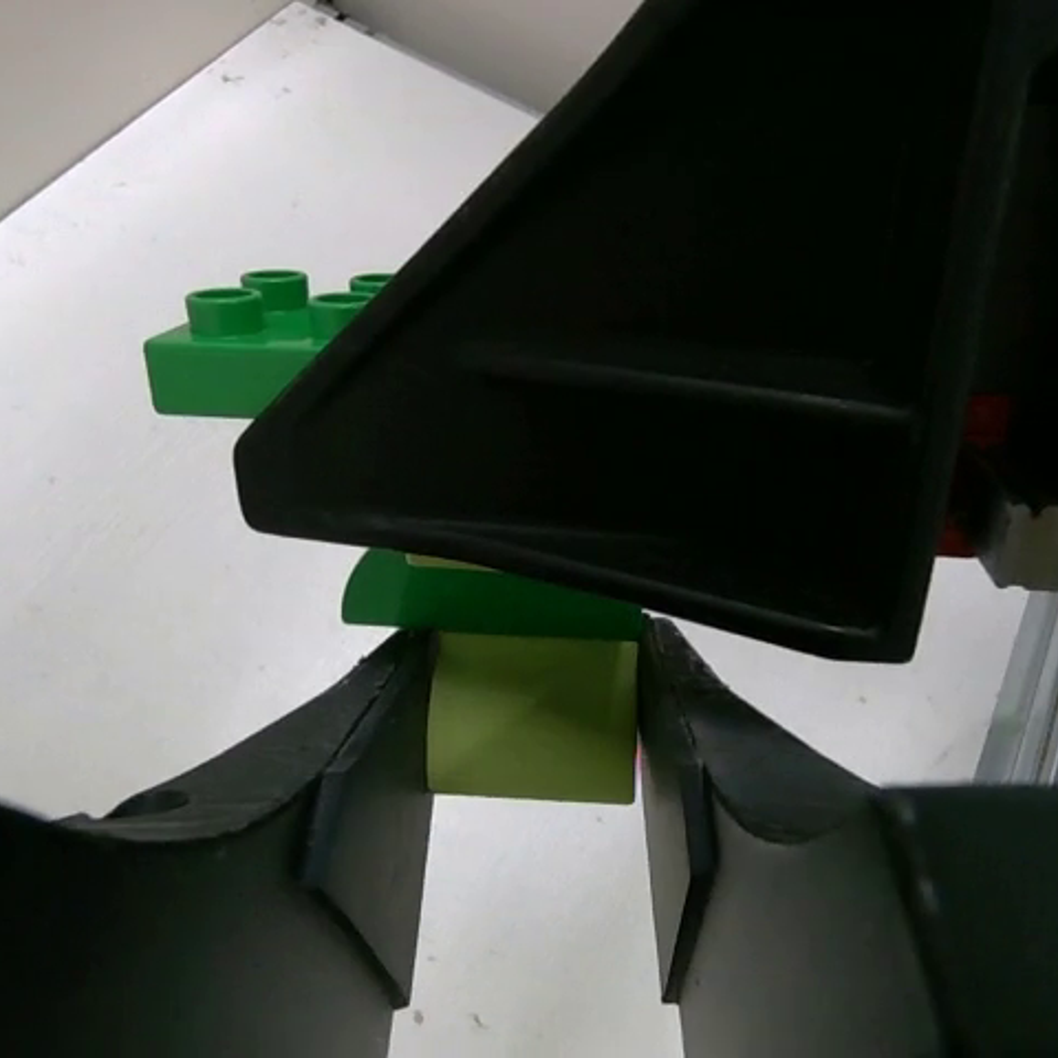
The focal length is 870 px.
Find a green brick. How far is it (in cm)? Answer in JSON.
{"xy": [530, 715], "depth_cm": 12.7}
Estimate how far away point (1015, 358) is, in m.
0.084
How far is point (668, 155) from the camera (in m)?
0.079
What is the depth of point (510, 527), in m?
0.100
